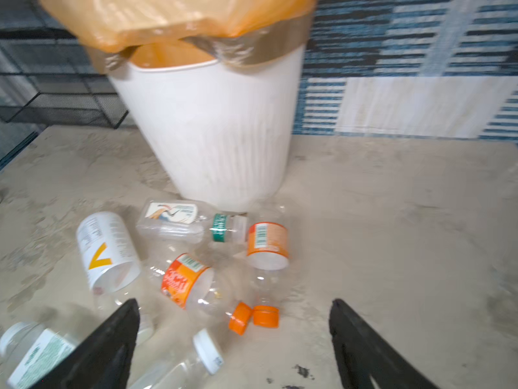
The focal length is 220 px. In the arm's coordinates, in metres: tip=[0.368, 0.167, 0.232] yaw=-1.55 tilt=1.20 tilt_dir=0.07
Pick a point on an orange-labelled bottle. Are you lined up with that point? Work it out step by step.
Orange-labelled bottle: pixel (185, 278)
Where the gripper would land, going straight down: (259, 368)
Error right in the image ≈ -0.078 m
Error up in the image ≈ 0.079 m
Image right, in the arm's axes = (cos(yaw), sin(yaw)) = (cos(-1.55), sin(-1.55)) = (0.021, -1.000)
Image up, in the arm's axes = (-sin(yaw), cos(yaw)) = (1.000, 0.021)
Move = error right × image right + error up × image up = -0.078 × (0.021, -1.000) + 0.079 × (1.000, 0.021) = (0.077, 0.080) m
Goal = tip + move = (0.368, 0.167) + (0.077, 0.080) = (0.445, 0.247) m
Distance to move = √(0.077² + 0.080²) = 0.111 m
Lined up (within 0.02 m)? 0.111 ≥ 0.02, so no
